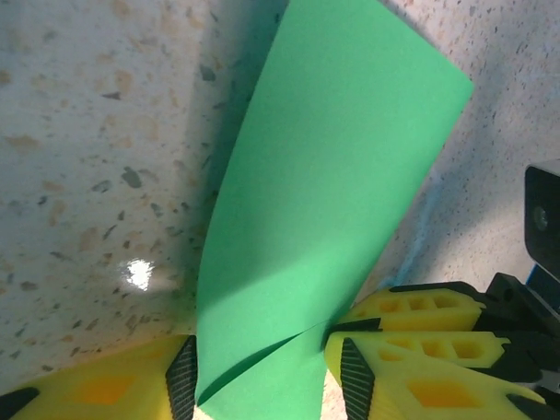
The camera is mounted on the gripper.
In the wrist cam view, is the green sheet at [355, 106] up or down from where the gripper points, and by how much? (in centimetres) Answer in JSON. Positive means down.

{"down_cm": -6}

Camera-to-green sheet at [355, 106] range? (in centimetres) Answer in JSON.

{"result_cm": 10}

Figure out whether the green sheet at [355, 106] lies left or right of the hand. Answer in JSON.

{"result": "right"}

